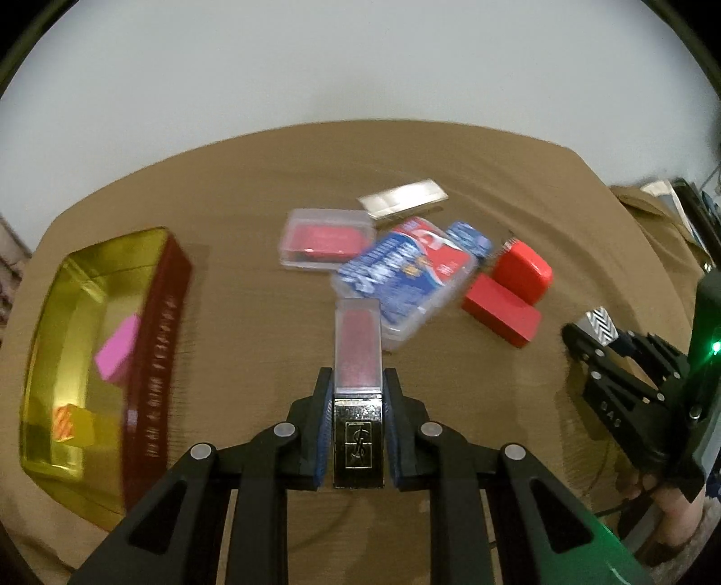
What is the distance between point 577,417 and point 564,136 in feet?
1.918

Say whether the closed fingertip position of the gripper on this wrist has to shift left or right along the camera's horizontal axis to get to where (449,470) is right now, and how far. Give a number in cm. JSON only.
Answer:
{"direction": "right", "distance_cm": 2.3}

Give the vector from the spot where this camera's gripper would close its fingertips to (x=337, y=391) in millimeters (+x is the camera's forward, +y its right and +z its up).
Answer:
(-26, -8, 1)

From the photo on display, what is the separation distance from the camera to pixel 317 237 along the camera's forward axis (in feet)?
0.705

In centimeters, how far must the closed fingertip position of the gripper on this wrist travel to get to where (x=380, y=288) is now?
6.5

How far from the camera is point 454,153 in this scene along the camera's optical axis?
0.325m

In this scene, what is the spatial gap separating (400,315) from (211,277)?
167 mm

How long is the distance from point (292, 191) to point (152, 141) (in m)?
0.331

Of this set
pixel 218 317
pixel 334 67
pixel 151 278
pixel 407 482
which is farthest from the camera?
pixel 334 67

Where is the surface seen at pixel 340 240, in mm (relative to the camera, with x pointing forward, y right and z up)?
(215, -13, 50)

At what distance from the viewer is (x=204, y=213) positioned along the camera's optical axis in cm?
26.4

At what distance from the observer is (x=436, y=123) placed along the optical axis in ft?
1.236

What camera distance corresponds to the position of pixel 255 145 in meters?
0.337

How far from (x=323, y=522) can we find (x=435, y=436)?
12.0 cm

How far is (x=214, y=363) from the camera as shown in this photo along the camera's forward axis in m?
0.183

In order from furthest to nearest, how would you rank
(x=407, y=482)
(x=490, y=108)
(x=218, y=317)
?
(x=490, y=108)
(x=218, y=317)
(x=407, y=482)

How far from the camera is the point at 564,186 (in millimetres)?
310

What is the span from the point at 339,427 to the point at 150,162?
544 mm

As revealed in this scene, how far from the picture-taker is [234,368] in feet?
0.598

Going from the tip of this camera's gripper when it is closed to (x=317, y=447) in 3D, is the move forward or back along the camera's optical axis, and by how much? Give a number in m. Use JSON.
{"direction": "back", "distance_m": 0.056}

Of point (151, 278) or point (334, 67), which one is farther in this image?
point (334, 67)

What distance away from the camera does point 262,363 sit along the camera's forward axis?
18.5cm

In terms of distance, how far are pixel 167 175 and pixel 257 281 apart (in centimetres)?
29.2

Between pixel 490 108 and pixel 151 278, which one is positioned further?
pixel 490 108

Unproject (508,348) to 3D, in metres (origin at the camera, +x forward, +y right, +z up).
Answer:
(0.187, 0.113, -0.034)

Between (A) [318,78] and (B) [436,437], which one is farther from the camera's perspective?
(A) [318,78]

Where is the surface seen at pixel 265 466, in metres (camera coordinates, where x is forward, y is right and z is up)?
(0.061, -0.024, -0.042)
